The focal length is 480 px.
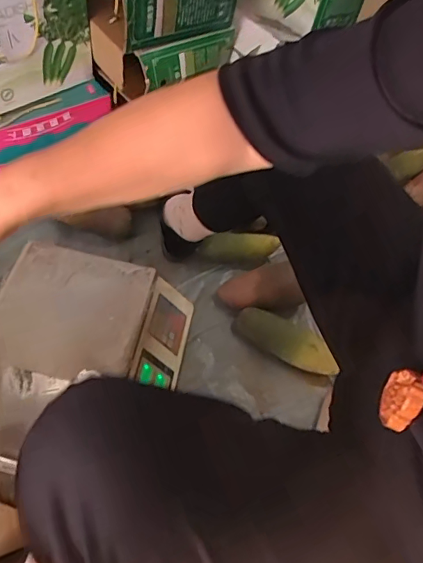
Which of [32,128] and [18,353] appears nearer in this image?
[18,353]

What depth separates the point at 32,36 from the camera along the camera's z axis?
85.9 centimetres

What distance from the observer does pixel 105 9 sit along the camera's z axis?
3.114ft

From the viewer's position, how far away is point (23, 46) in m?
0.862

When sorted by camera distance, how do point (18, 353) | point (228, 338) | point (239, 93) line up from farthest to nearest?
1. point (228, 338)
2. point (18, 353)
3. point (239, 93)

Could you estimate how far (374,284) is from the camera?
55.2cm

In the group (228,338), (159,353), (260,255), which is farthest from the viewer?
(260,255)

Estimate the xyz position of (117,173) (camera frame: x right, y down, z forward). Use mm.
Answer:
(-65, -75, 325)

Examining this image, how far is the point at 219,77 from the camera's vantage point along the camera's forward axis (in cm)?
33.2

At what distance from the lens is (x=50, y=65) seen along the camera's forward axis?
930 mm

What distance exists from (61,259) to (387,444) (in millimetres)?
580

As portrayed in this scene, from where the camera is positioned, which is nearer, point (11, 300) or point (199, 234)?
point (11, 300)

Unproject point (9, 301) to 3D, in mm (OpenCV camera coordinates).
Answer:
(-314, 32, 737)

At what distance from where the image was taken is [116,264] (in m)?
0.800

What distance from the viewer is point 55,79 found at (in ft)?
3.148

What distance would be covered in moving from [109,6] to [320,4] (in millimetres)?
454

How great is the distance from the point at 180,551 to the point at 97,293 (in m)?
0.501

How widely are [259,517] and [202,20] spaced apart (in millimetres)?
902

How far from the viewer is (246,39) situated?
41.00 inches

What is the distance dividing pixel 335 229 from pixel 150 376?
1.206ft

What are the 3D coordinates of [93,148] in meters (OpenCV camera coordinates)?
(-0.082, -0.091, 0.319)

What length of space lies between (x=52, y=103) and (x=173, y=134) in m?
0.755

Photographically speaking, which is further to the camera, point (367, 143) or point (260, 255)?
point (260, 255)
